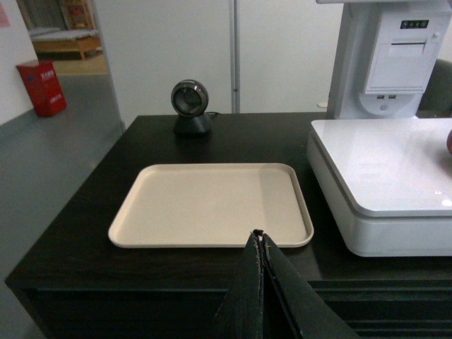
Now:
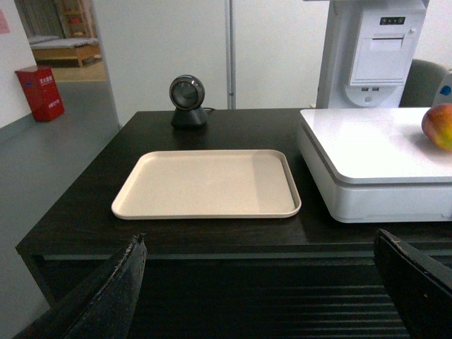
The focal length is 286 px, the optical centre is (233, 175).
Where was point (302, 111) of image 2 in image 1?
[313, 123]
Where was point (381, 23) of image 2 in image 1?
[401, 27]
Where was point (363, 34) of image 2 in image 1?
[381, 39]
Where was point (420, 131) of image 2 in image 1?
[443, 148]
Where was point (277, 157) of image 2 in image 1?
[287, 173]
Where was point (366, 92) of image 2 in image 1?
[382, 100]
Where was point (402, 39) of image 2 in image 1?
[424, 45]
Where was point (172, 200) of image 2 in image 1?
[174, 223]
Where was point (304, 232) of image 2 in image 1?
[317, 265]
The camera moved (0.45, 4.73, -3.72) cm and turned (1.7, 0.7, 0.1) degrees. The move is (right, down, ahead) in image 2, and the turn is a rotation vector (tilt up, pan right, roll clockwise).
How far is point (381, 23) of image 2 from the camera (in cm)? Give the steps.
Same point in image 1: (401, 27)
Lens distortion: small
Corrected for the turn = (401, 27) rotated by (-1.7, -0.7, -0.1) degrees = (394, 38)
Parallax in y = 38 - 23 = 15 px
Pixels from centre = 38 - 175 = -137 px
Depth = (focal length × move down - pixels from centre × move ahead) / parallax = (286 × 4.73 - (-137) × (-3.72)) / 15 = (1352.78 - 509.64) / 15 = 843.14 / 15 = 56.2 cm
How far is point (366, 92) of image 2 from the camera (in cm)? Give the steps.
Same point in image 1: (382, 100)
Lens distortion: small
Corrected for the turn = (382, 100) rotated by (-1.7, -0.7, -0.1) degrees = (376, 109)
Parallax in y = 109 - 92 = 17 px
Pixels from centre = 109 - 175 = -66 px
Depth = (focal length × move down - pixels from centre × move ahead) / parallax = (286 × 4.73 - (-66) × (-3.72)) / 17 = (1352.78 - 245.52) / 17 = 1107.26 / 17 = 65.1 cm
